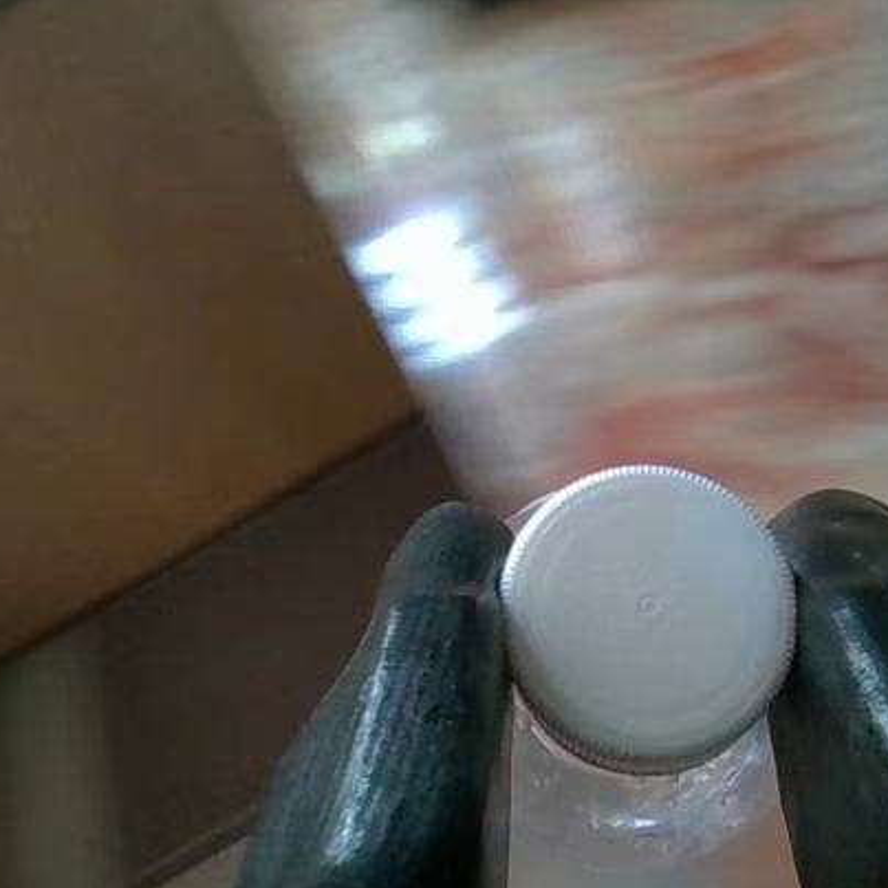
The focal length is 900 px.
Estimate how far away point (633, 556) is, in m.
0.086
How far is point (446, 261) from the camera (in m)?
0.395
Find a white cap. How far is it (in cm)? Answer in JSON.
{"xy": [644, 580], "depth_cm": 8.5}
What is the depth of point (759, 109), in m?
0.388
